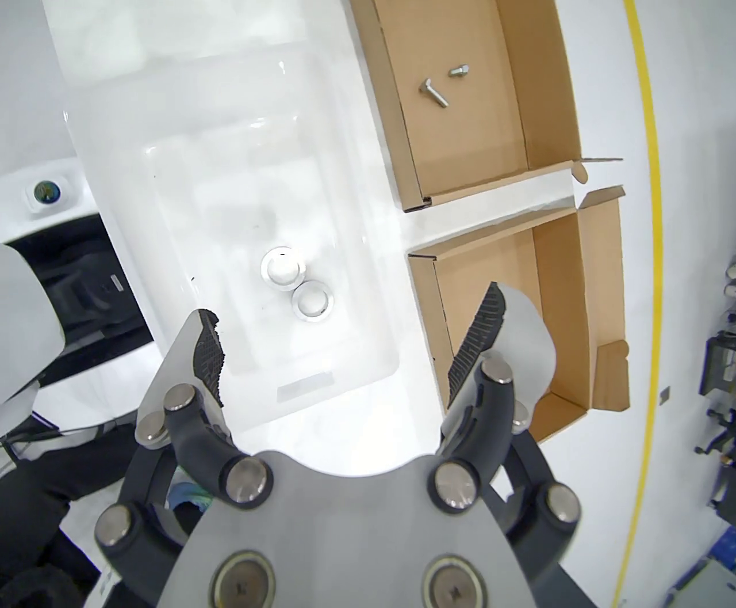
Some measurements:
How distant is pixel x=356, y=69 from pixel x=466, y=149? In m, please. 0.164
Please report the distance between the lens and pixel x=466, y=149. In m, please. 0.350
Straight-line distance, pixel x=422, y=49 to pixel x=340, y=41? In m, please. 0.101
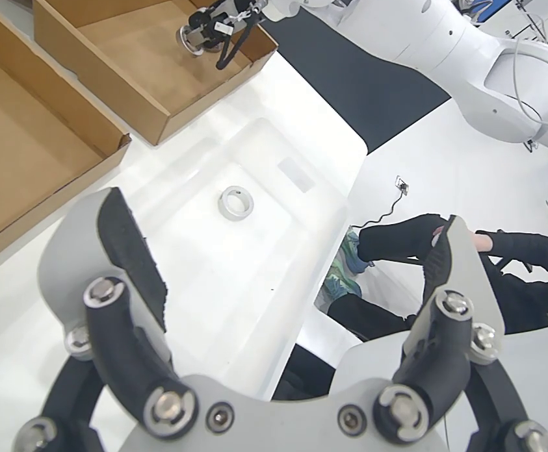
How distant is pixel x=399, y=91 from pixel x=467, y=43? In m, please. 0.829
Please report the distance between the lens and pixel x=433, y=123. In m, please. 3.111
Straight-line distance, pixel x=433, y=123 to pixel x=482, y=87? In m, please. 3.222
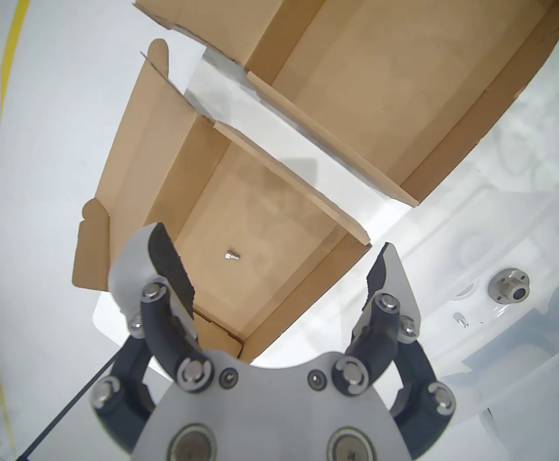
How distant is the small screw at x=460, y=320 from the bolt at x=232, y=256? In m, please. 0.370
Please report the distance between the lens and the small screw at x=460, y=320. In m, please. 0.306
Straight-line distance, pixel x=401, y=404 to pixel x=134, y=351? In m, please. 0.102
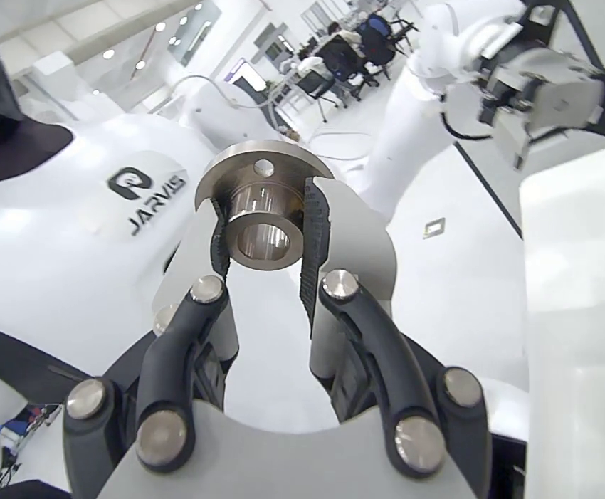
How distant is pixel x=186, y=23 from pixel x=306, y=204? In m, please. 6.883
Please report the distance between the lens and pixel x=252, y=29. In m, please. 5.464
Straight-line distance, the hub at x=262, y=169 to pixel x=497, y=238? In m, please. 1.630
